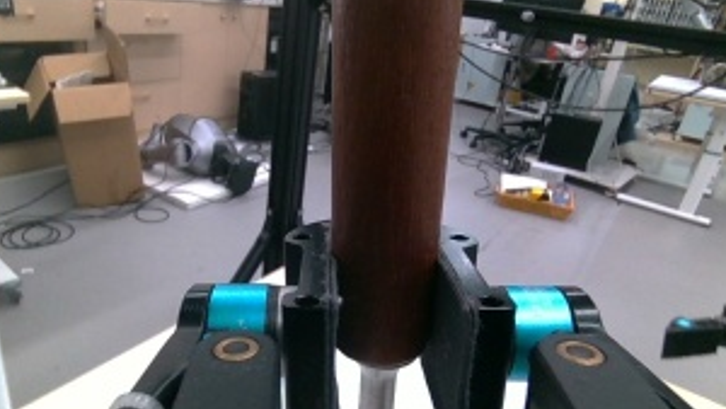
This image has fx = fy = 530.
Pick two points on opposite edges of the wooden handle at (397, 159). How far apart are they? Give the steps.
Physical size ~ 1.8 cm
Opposite edges: (335, 158), (444, 160)
Size in pixels = sqrt((444 - 335)**2 + (160 - 158)**2) = 109 px
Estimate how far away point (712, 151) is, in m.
2.882
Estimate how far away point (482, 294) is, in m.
0.079
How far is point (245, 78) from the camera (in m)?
3.184
